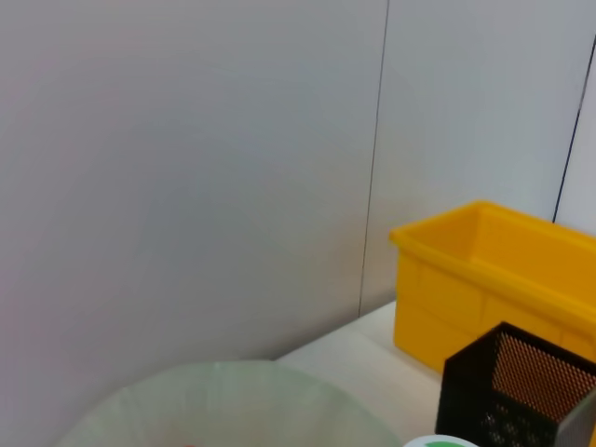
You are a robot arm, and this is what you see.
The distance between the lens and the surface at x=92, y=376 is 0.40 m.
The camera depth at the surface at x=21, y=166 is 0.32 m.
Measured point to point, the surface at x=21, y=166 and the surface at x=431, y=407 are 0.35 m apart.
From the camera's viewpoint, the farther of the surface at x=431, y=407 and the surface at x=25, y=19 is the surface at x=431, y=407.
